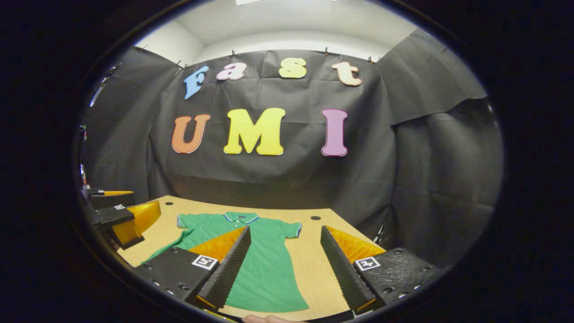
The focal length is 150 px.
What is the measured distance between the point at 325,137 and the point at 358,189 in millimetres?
411

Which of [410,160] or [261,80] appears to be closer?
[410,160]

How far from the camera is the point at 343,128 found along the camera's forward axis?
0.78 meters

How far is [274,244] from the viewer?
42.8 cm

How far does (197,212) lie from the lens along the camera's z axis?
0.60 m

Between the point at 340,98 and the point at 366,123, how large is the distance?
24.6cm

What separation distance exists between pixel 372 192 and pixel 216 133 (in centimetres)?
104.3

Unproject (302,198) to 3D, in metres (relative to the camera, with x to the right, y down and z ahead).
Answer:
(0.088, 0.218, 0.826)

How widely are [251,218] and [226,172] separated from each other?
323 mm

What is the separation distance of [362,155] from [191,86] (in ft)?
4.63

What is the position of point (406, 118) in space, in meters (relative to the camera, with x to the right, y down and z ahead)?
(0.740, -0.337, 0.622)

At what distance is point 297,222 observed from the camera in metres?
0.64

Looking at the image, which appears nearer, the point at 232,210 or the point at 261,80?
the point at 232,210

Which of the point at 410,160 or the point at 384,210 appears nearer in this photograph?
the point at 410,160

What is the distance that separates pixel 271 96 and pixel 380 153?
807 millimetres

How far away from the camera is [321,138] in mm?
778

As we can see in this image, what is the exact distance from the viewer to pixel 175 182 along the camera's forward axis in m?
0.73

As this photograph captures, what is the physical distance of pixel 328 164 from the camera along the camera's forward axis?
31.29 inches

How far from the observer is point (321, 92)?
0.81m

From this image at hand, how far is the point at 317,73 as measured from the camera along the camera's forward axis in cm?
82.6

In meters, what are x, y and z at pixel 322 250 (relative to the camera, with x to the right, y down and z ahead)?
(0.115, 0.325, 0.395)
